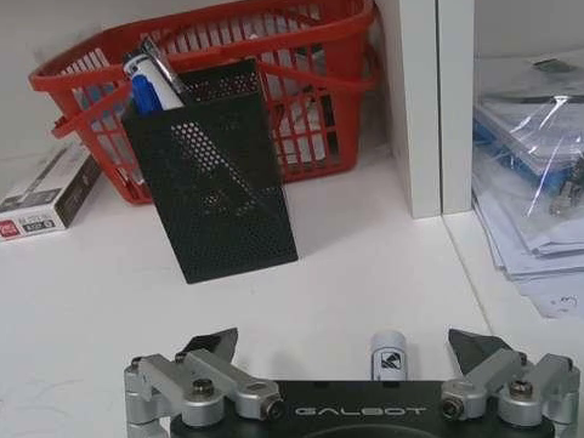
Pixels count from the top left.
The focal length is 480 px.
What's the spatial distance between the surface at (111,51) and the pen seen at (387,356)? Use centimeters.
About 39.4 cm.

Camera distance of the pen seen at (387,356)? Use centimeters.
About 20.5 cm.

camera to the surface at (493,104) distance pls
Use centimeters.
About 31.6 cm.

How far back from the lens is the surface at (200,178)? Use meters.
About 0.265 m.

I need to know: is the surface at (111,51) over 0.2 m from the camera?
Yes.

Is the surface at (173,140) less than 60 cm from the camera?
Yes.

